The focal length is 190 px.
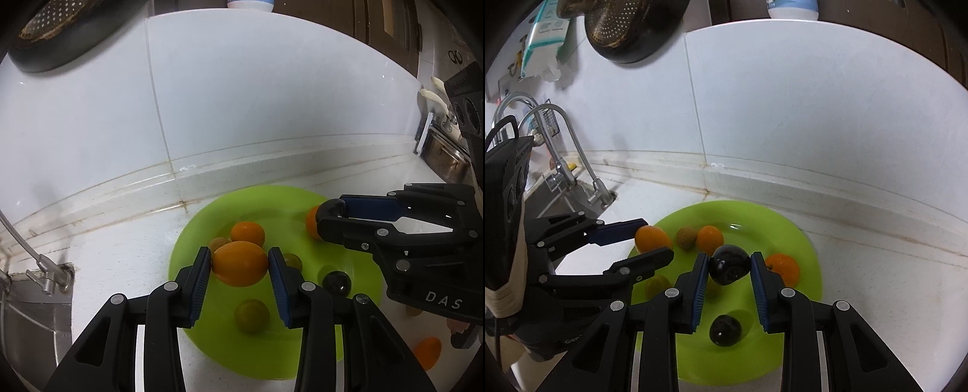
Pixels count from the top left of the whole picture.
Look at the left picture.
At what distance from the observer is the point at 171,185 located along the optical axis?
230 millimetres

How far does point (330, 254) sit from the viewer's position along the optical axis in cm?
18.1

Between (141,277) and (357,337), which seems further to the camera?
(141,277)

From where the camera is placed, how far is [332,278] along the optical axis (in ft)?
0.460

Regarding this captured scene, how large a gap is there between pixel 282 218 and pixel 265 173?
0.079 metres

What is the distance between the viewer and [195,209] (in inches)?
9.66

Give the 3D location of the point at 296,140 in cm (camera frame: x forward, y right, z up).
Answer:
(26.2, 8.8, 9.8)

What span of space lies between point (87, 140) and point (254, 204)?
225 millimetres

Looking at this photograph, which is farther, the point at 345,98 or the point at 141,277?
the point at 345,98

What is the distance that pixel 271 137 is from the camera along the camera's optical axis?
246mm

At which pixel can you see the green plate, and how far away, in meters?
(193,241), 0.186 meters

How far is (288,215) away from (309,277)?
8.2 cm

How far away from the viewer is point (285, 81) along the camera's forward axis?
19.4cm

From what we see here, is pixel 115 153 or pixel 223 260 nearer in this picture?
pixel 223 260

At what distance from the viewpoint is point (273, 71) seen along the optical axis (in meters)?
0.180

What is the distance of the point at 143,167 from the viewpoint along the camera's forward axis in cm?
21.2

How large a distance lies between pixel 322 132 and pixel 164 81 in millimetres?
242

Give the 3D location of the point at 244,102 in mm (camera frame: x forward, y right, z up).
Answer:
(200, 7, 123)
